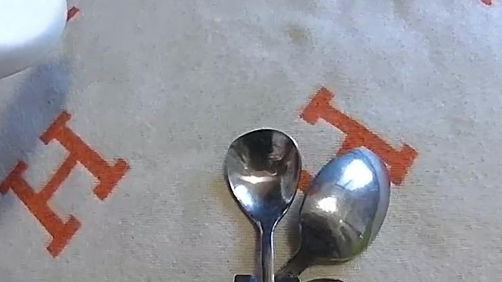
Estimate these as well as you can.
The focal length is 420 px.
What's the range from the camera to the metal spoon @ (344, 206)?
~13.5 cm
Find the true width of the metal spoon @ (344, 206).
~2.7 cm
